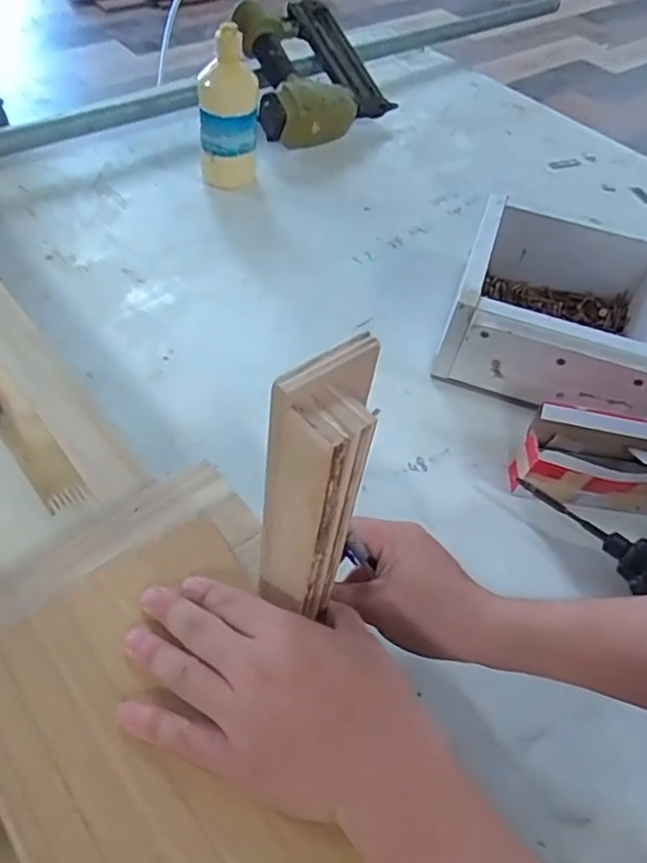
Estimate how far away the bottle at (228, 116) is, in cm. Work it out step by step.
Endpoints: (225, 22), (235, 189)
Real span ≈ 20.0 cm
Span in pixels = √((235 - 225)² + (189 - 22)²) = 167 px
Focal length ≈ 630 px
Distance from the camera = focal length · real span / span in pixels = 630 · 20.0 / 167 = 75.4 cm
